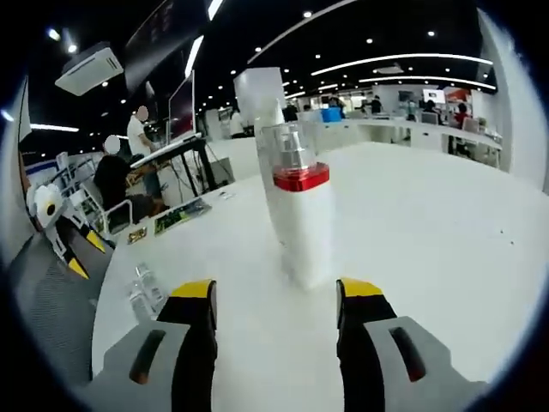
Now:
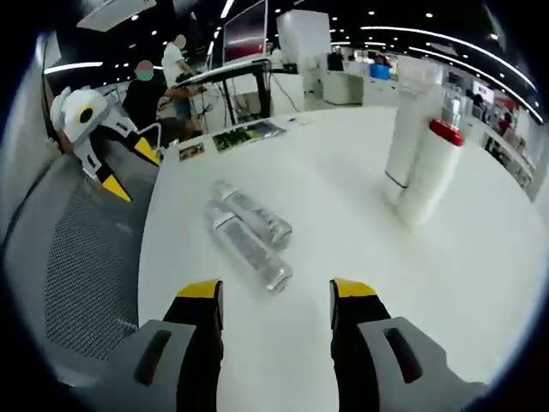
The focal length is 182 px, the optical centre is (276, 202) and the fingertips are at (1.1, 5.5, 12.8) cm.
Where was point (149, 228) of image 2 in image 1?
[102, 302]
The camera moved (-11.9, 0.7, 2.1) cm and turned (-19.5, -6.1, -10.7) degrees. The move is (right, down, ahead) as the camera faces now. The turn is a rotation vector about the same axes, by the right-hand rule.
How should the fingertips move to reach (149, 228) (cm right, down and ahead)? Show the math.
In image 1: (102, 302)
Lens distortion: too large to triangulate
Depth by eye ≈ 21.3 cm
Right of the camera ≈ -18.2 cm
Down from the camera ≈ 3.7 cm
From the fingertips = (right, down, depth) − fingertips = (-18.2, 3.7, 21.3) − (1.1, 5.5, 12.8) = (-19.3, -1.8, 8.5) cm
Between the fingers? no
